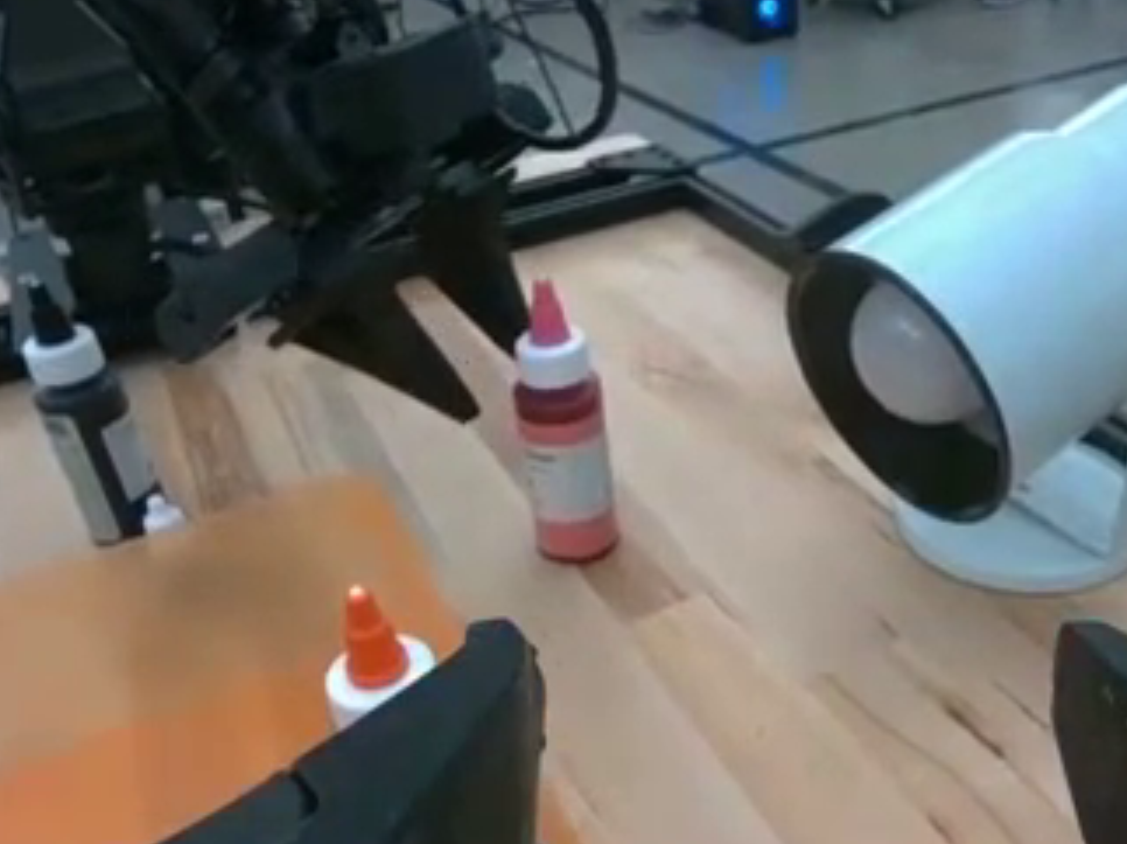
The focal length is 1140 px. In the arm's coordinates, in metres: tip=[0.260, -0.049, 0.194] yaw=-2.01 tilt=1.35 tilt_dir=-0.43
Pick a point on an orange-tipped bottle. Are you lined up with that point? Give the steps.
Orange-tipped bottle: at (383, 660)
Spot straight below the gripper: below the image
Error right in the image ≈ -0.079 m
Error up in the image ≈ 0.098 m
Image right, in the arm's axes = (cos(yaw), sin(yaw)) = (cos(-2.01), sin(-2.01)) = (-0.425, -0.905)
Image up, in the arm's axes = (-sin(yaw), cos(yaw)) = (0.905, -0.425)
Move = error right × image right + error up × image up = -0.079 × (-0.425, -0.905) + 0.098 × (0.905, -0.425) = (0.122, 0.030) m
Goal = tip + move = (0.260, -0.049) + (0.122, 0.030) = (0.382, -0.019) m
Length of the move = √(0.122² + 0.030²) = 0.126 m
Lined up (within 0.02 m)? 0.126 ≥ 0.02, so no
